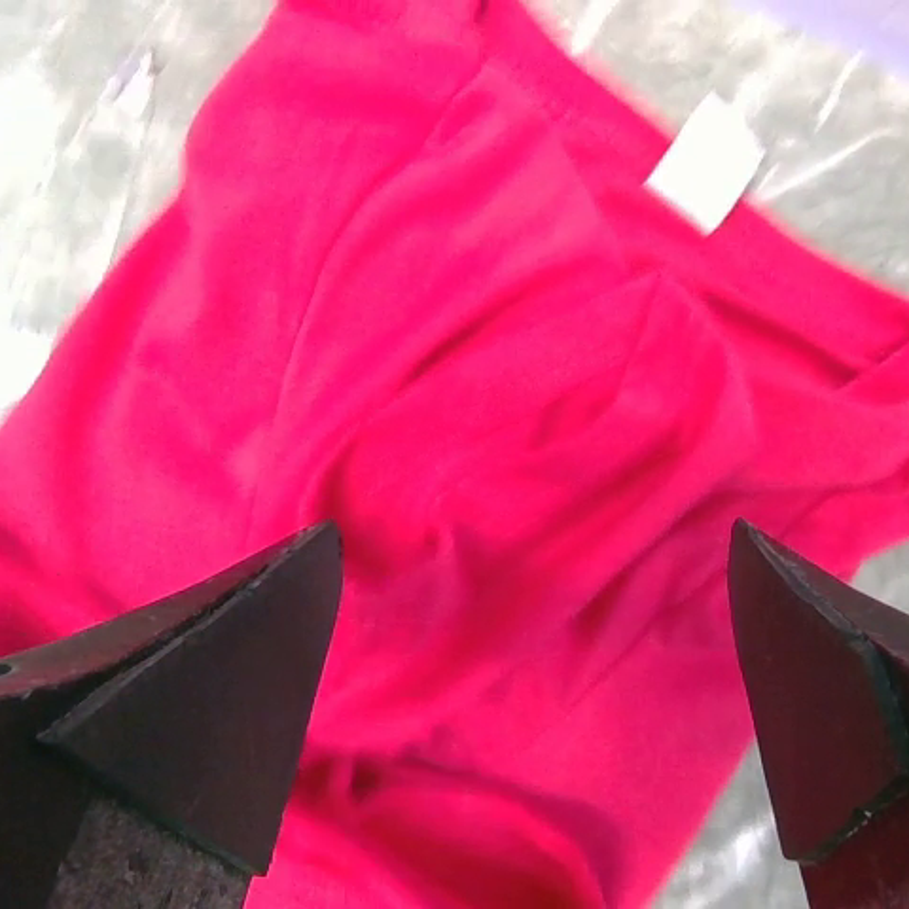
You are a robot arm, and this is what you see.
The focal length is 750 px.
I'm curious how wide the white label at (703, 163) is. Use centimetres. About 2.7 cm across.
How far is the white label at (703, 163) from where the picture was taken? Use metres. It's about 0.236 m away.
